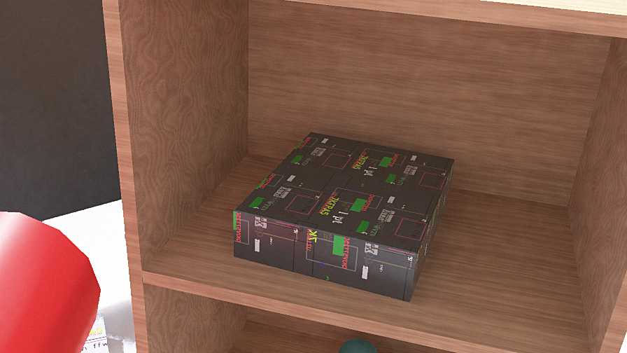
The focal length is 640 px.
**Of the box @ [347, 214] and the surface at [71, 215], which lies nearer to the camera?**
the box @ [347, 214]

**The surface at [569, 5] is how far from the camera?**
about 0.307 metres

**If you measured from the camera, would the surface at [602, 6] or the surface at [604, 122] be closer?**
the surface at [602, 6]

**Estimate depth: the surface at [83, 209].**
about 0.727 metres

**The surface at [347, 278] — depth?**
about 0.437 metres

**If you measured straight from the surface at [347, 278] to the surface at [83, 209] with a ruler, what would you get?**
about 0.408 metres

